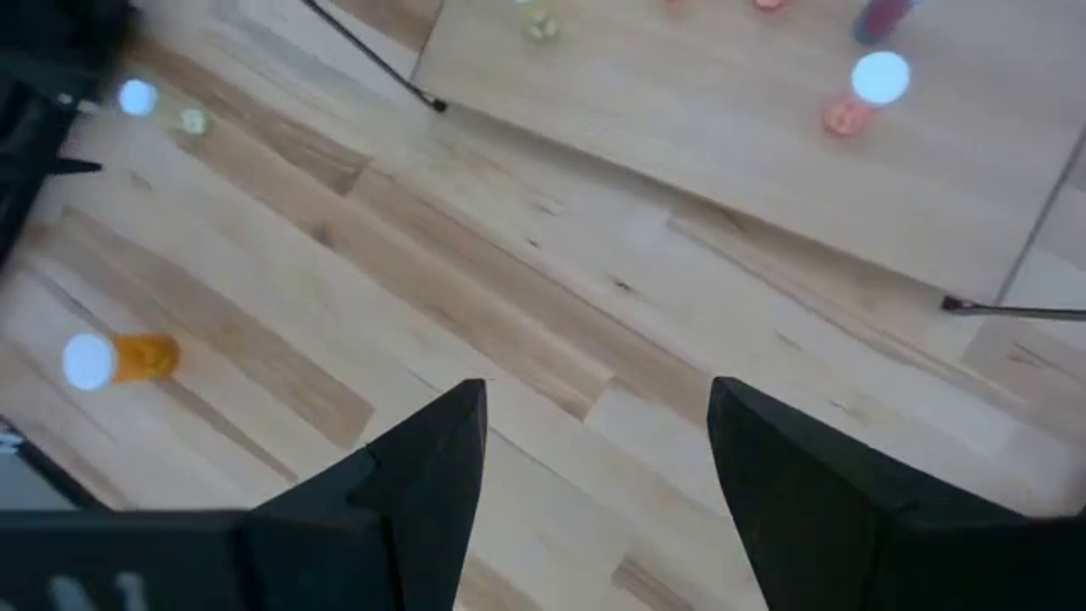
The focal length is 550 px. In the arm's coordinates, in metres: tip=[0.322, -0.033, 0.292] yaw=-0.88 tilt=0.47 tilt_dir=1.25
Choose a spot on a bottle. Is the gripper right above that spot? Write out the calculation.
Bottle: pixel (879, 75)
Spot straight below the gripper: (670, 346)
Error right in the image ≈ 0.109 m
Error up in the image ≈ 0.142 m
Image right, in the arm's axes = (cos(yaw), sin(yaw)) = (cos(-0.88), sin(-0.88)) = (0.637, -0.771)
Image up, in the arm's axes = (-sin(yaw), cos(yaw)) = (0.771, 0.637)
Move = error right · image right + error up · image up = 0.109 · (0.637, -0.771) + 0.142 · (0.771, 0.637) = (0.179, 0.006) m
Goal = tip + move = (0.322, -0.033) + (0.179, 0.006) = (0.501, -0.027) m
Distance to move = √(0.179² + 0.006²) = 0.179 m
Lined up (within 0.02 m)? 0.179 ≥ 0.02, so no
